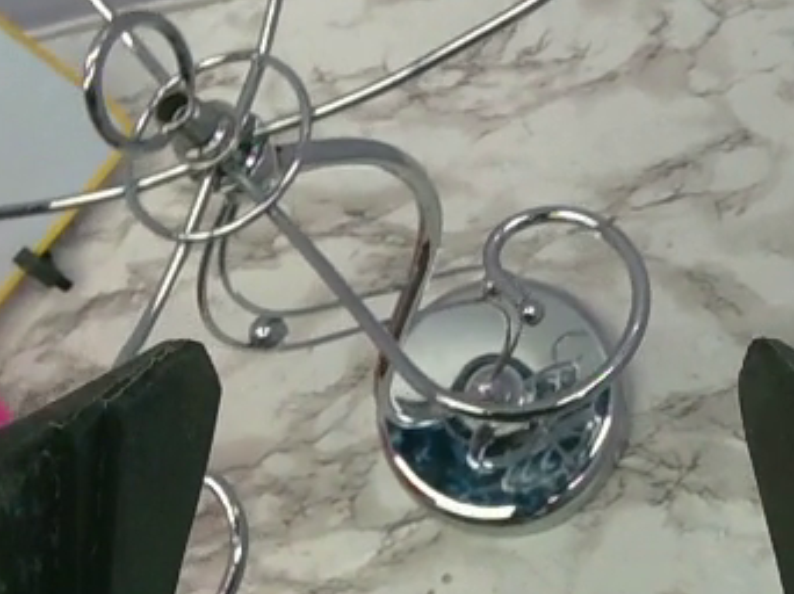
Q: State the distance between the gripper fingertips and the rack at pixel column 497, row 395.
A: 357 millimetres
